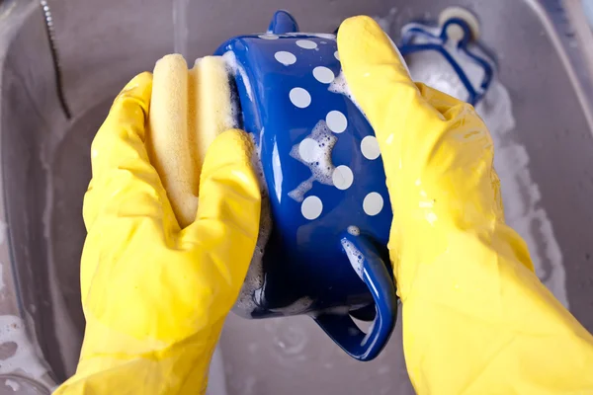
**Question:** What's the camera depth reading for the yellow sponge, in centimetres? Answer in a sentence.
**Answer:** Looking through the camera, the yellow sponge is about 51.6 centimetres away.

